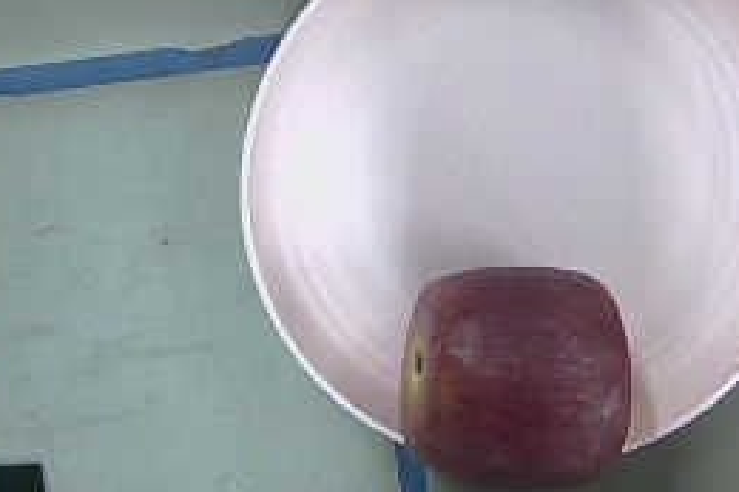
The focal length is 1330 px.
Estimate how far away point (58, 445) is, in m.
0.489
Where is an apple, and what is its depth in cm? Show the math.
Pixel: (521, 373)
Opposite edges: (402, 379), (632, 379)
Apparent size = 632 - 402 = 230 px
Actual size ≈ 7.2 cm
Depth = focal length · actual size / apparent size = 1330 · 7.2 / 230 = 41.6 cm
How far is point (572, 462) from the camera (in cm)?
40.7
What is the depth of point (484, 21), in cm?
45.7
